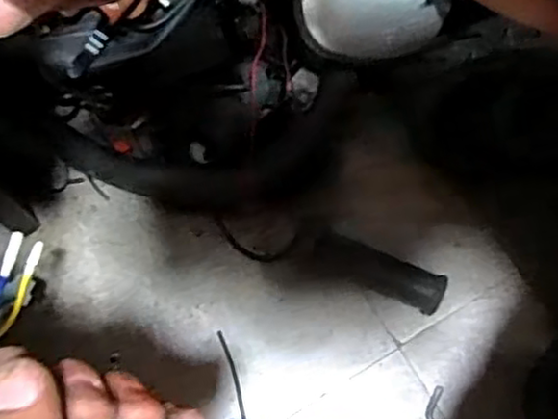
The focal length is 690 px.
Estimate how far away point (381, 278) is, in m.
0.578
